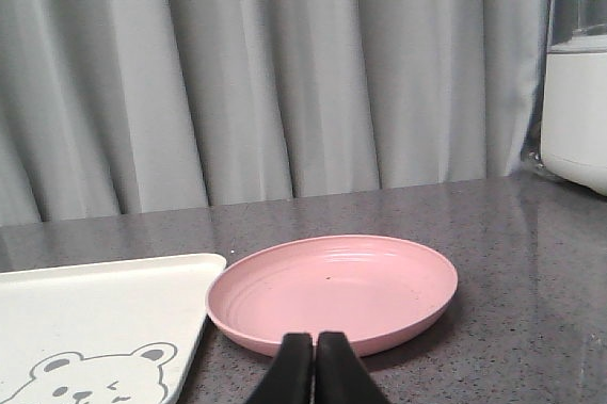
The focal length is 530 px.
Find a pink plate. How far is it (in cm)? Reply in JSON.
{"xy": [332, 289], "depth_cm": 46.2}
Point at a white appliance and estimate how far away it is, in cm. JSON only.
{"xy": [603, 96], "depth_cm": 57.4}
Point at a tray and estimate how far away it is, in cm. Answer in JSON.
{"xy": [82, 332], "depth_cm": 43.7}
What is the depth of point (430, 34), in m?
0.72
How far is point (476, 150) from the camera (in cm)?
76.9
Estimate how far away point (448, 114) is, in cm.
74.8
